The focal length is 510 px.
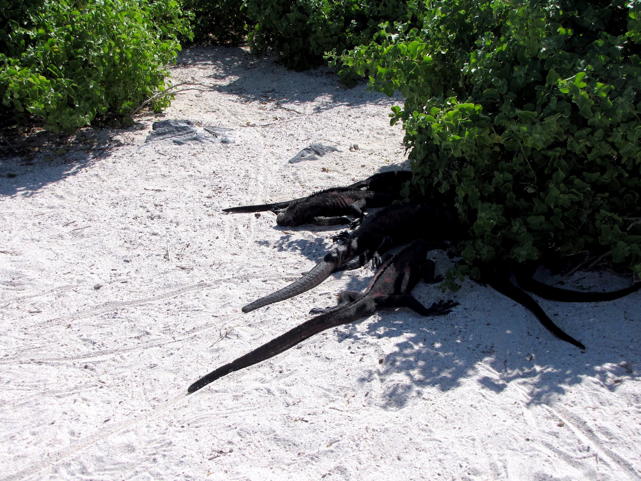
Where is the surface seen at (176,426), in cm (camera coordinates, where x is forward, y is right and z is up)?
(277, -78, -101)

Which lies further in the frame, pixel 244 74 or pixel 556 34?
pixel 244 74

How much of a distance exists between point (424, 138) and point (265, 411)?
2865 mm

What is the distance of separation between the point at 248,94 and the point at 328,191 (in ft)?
13.7

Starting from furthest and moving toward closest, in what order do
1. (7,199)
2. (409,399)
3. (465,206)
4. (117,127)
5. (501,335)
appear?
1. (117,127)
2. (7,199)
3. (465,206)
4. (501,335)
5. (409,399)

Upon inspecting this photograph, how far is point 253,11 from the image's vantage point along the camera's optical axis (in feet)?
31.9

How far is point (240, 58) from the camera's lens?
1079 cm

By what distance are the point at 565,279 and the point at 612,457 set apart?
182 centimetres

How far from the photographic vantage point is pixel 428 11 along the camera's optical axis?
443cm

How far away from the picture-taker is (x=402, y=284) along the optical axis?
4.02 meters

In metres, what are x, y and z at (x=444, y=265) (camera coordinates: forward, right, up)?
(4.52, 1.10, -0.22)

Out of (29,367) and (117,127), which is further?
(117,127)

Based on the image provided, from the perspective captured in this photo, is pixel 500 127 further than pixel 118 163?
No

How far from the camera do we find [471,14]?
4.17 metres

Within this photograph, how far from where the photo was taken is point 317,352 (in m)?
3.35

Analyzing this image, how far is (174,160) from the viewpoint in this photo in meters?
6.55

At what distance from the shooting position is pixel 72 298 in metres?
4.03

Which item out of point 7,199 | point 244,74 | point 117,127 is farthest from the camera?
point 244,74

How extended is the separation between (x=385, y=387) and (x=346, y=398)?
0.24m

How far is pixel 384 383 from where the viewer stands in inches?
118

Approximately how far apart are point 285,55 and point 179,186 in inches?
198

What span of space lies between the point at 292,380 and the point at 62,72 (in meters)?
5.33

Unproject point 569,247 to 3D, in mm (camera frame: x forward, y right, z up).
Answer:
(3738, 1819, -48)
